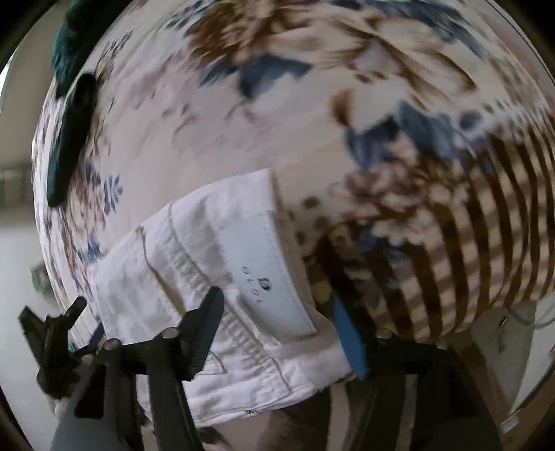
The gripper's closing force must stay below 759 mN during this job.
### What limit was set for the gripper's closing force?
Below 759 mN

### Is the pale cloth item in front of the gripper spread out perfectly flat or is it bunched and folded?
It is loosely folded and bunched, with visible creases.

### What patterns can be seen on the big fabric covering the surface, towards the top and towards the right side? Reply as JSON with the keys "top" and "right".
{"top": "floral", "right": "checkered"}

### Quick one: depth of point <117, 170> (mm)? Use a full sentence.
Relative to the camera, point <117, 170> sits at a depth of 220 mm.

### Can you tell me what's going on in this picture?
Black gripper fingers reach in over a pale, crumpled piece of cloth lying on a larger patterned fabric.

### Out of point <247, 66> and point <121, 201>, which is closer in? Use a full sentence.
For point <247, 66> versus point <121, 201>, closer to the camera is point <247, 66>.

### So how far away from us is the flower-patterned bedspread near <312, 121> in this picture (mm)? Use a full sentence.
The estimated depth of the flower-patterned bedspread near <312, 121> from the camera is 137 mm.

